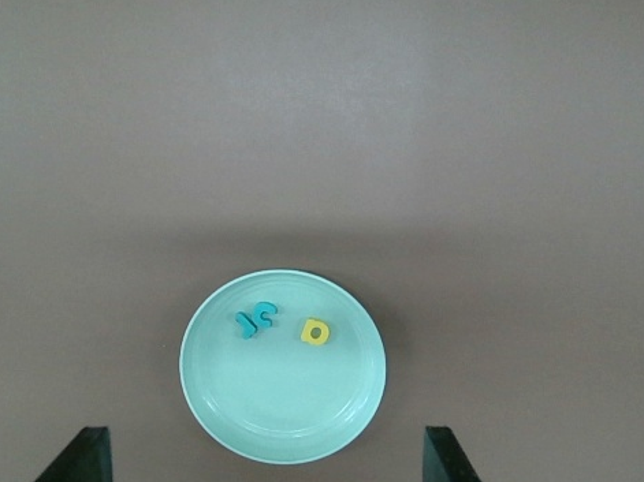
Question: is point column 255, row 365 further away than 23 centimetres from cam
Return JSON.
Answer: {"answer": true}

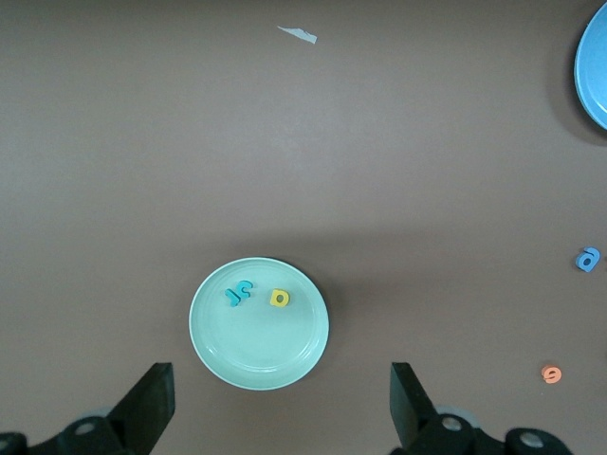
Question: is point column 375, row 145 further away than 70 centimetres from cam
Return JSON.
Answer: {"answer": false}

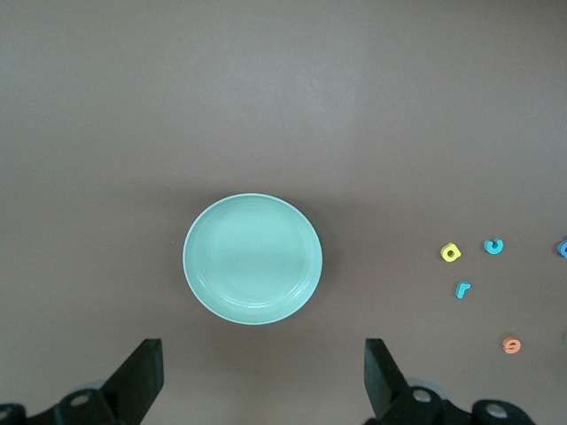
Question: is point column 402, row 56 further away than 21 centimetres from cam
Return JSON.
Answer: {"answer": true}

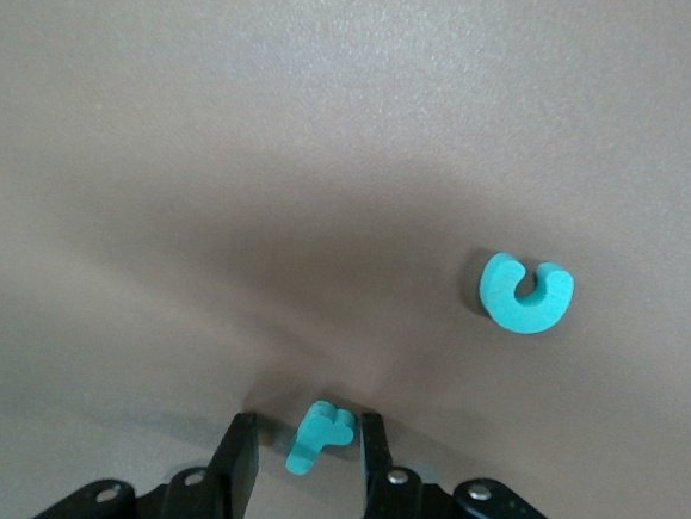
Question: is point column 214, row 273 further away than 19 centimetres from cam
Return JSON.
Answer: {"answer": false}

